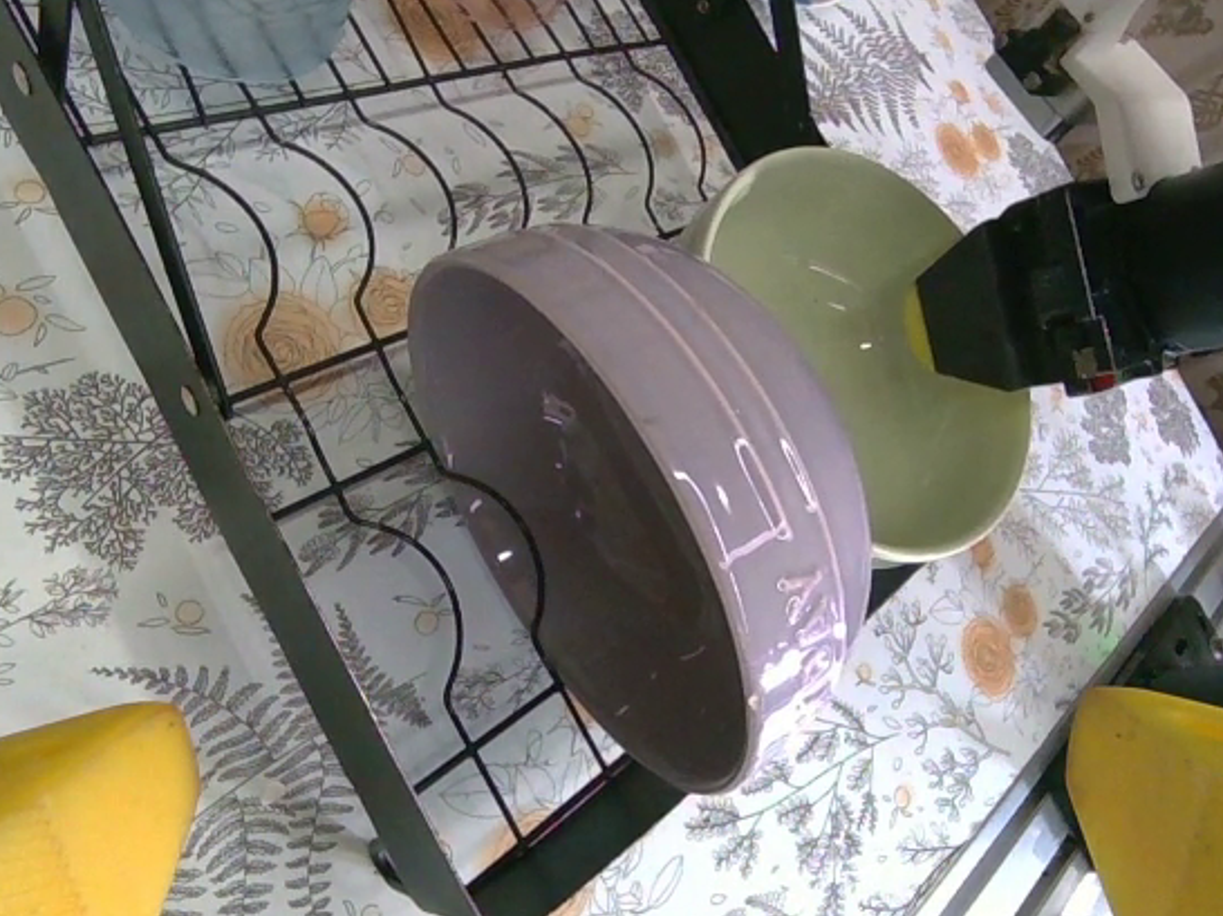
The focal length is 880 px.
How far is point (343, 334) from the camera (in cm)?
30.9
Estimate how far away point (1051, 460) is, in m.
0.519
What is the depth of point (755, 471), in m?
0.182
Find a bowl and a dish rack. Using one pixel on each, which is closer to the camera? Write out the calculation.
Bowl: at (626, 491), depth: about 27.8 cm
Dish rack: at (36, 72), depth: about 22.6 cm
Compare the depths: 22.6 < 27.8
Answer: dish rack
